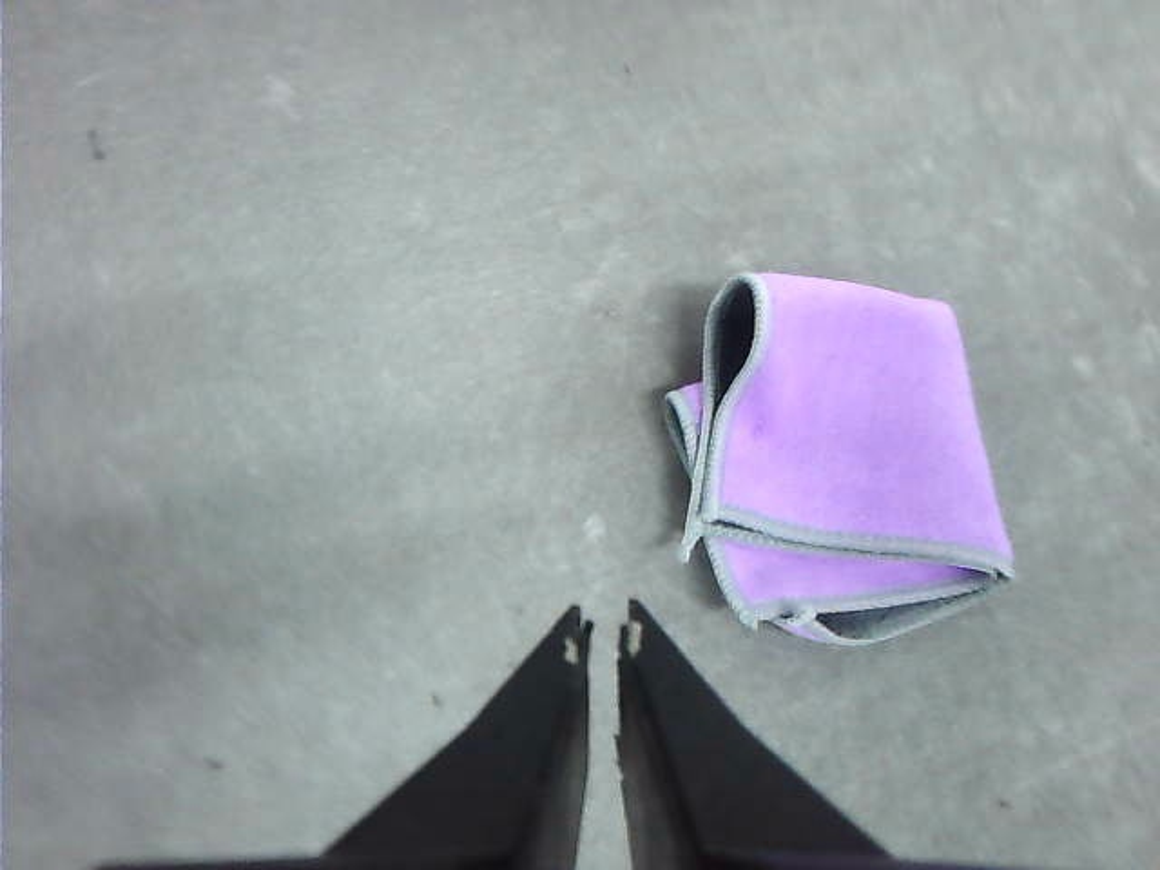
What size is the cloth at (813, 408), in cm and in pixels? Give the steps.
True size ≈ 14.8 cm
Opposite edges: (782, 274), (868, 641)
Size in the image = √((868 − 782)² + (641 − 274)²) = 377 px
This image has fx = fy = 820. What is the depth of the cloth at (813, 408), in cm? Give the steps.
Distance from the camera = focal length × true size ÷ size in the image = 820 × 14.8 ÷ 377 = 32.2 cm
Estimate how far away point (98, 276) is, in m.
0.32
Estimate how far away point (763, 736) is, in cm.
31.3
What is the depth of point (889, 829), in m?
0.31
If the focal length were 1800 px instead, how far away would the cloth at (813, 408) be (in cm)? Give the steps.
Distance from the camera = focal length × true size ÷ size in the image = 1800 × 14.8 ÷ 377 = 70.7 cm
